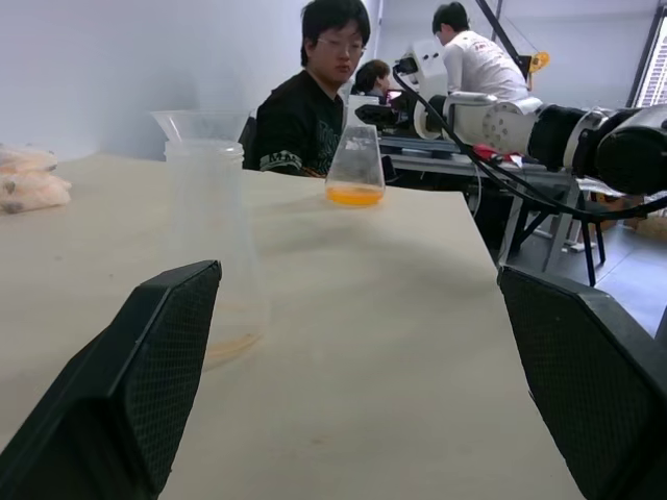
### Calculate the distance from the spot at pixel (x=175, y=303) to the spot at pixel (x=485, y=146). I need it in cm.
About 45.0 cm.

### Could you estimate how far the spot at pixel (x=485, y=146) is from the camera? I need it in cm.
About 45.6 cm.

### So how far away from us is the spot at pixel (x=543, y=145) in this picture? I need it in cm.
About 39.1 cm.

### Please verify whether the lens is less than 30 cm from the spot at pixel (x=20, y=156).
No.

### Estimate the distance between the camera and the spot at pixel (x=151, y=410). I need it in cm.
About 6.5 cm.

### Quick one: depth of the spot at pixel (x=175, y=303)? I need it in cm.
About 7.4 cm.

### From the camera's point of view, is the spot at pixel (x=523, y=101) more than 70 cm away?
No.

